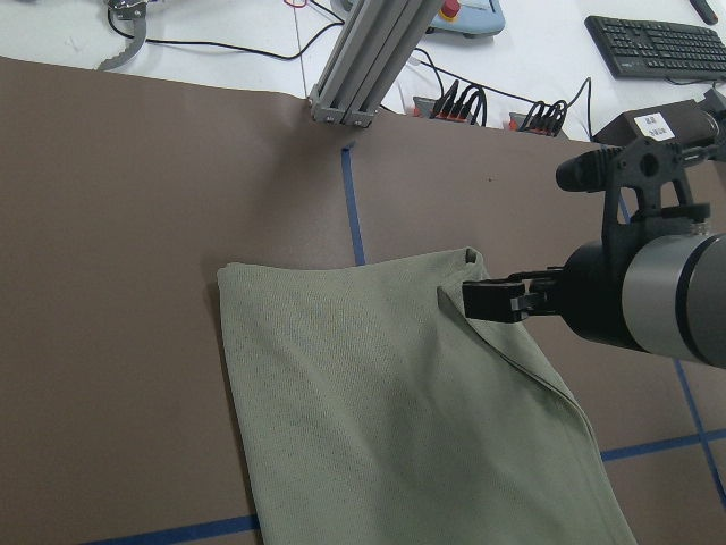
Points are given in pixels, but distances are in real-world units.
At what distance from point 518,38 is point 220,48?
547 mm

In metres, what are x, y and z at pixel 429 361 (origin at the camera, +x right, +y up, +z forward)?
(0.063, -0.082, 0.502)

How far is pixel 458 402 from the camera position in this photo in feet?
1.631

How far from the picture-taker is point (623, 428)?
1.848ft

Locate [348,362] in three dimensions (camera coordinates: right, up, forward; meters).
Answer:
(-0.013, -0.078, 0.471)

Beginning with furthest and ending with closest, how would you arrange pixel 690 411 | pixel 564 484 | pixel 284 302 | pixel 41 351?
pixel 690 411, pixel 564 484, pixel 284 302, pixel 41 351

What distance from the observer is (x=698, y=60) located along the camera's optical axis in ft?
3.653

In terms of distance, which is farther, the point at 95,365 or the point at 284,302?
the point at 284,302

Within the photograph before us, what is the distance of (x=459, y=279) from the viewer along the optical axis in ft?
1.816

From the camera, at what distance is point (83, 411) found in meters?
0.379

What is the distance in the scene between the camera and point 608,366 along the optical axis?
0.590m

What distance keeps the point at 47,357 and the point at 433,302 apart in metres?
0.337

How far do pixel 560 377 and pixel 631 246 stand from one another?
25.4 centimetres

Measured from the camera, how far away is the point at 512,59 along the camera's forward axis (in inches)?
35.90

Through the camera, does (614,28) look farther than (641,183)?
Yes

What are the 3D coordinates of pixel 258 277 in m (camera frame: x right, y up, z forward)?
(-0.093, -0.002, 0.466)

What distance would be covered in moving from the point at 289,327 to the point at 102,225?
176 millimetres

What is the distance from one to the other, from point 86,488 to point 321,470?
0.169 meters

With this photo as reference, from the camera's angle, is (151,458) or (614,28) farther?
(614,28)

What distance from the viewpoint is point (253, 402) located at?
425 mm

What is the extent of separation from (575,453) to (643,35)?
3.083ft

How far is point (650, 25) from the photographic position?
1.102m

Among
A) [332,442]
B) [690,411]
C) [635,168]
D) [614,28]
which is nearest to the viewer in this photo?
[635,168]
